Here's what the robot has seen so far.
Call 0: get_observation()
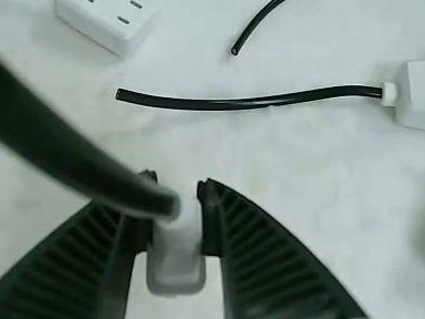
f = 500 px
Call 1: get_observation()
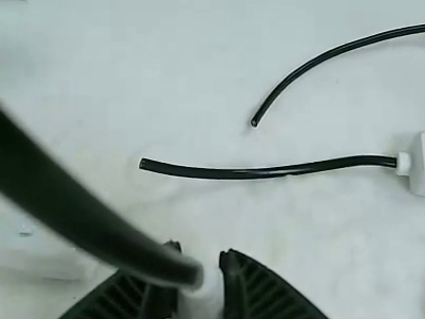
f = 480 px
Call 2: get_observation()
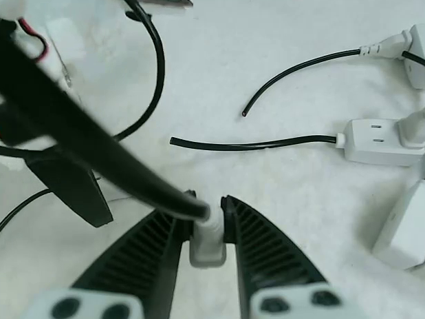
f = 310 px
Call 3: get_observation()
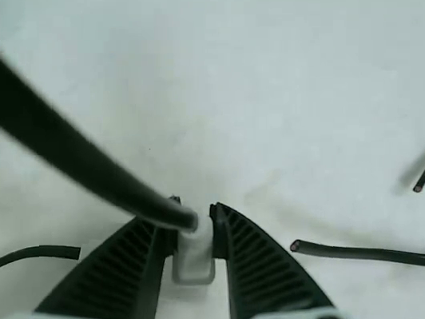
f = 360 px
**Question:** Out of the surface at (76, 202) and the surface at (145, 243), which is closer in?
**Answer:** the surface at (145, 243)

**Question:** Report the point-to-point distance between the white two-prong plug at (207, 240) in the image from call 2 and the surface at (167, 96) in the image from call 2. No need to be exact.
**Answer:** approximately 191 millimeters

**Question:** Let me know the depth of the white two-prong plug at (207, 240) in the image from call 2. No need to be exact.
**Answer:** approximately 120 millimeters

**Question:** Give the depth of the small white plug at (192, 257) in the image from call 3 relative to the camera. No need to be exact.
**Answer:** approximately 121 millimeters

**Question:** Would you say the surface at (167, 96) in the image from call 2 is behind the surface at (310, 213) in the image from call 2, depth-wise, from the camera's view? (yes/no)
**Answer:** yes

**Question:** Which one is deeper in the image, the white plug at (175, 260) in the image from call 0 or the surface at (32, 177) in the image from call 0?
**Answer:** the surface at (32, 177) in the image from call 0

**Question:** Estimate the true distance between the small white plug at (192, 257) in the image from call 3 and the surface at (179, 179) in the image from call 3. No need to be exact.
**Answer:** approximately 64 millimeters

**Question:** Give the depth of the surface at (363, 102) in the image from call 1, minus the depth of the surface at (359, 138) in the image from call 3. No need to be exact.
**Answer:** 94 millimeters

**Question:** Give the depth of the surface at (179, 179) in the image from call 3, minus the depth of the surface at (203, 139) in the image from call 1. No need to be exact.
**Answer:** -87 millimeters

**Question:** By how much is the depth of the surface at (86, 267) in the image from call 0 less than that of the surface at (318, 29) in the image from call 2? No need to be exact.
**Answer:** 204 millimeters

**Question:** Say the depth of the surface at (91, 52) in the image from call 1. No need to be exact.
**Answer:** approximately 313 millimeters

